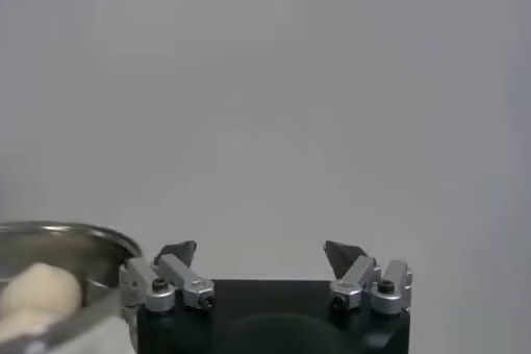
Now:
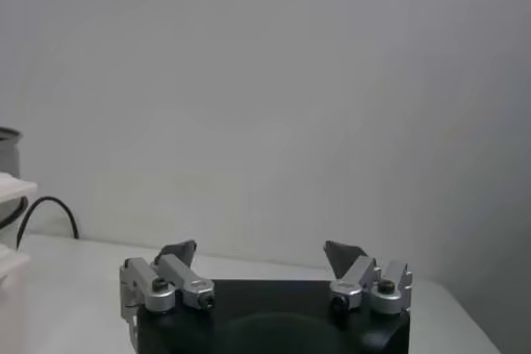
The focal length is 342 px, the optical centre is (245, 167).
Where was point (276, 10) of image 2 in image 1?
[434, 107]
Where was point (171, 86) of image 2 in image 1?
[303, 184]
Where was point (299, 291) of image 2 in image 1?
on the gripper
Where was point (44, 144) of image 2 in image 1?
[176, 227]
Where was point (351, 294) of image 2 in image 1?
on the gripper
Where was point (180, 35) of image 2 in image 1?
[316, 132]
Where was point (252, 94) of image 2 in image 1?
[399, 201]
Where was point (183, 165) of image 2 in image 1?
[311, 269]
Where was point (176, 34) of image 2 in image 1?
[312, 130]
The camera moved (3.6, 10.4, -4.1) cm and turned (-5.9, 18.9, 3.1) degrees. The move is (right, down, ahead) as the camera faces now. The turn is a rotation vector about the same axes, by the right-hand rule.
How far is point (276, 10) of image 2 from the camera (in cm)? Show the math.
Match in image 1: (434, 107)
Lens distortion: small
Corrected for the turn = (434, 107) rotated by (5.9, -18.9, -3.1) degrees = (304, 72)
Parallax in y = 72 - 10 = 62 px
Pixels from centre = 72 - 167 = -95 px
Depth = (focal length * move down - pixels from centre * move ahead) / parallax = (342 * 10.4 - (-95) * (-4.1)) / 62 = (3556.8 - 389.5) / 62 = 3167.3 / 62 = 51.1 cm
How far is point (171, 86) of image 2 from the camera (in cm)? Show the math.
Match in image 1: (303, 184)
Lens distortion: small
Corrected for the turn = (303, 184) rotated by (5.9, -18.9, -3.1) degrees = (189, 148)
Parallax in y = 148 - 86 = 62 px
Pixels from centre = 148 - 167 = -19 px
Depth = (focal length * move down - pixels from centre * move ahead) / parallax = (342 * 10.4 - (-19) * (-4.1)) / 62 = (3556.8 - 77.9) / 62 = 3478.9 / 62 = 56.1 cm
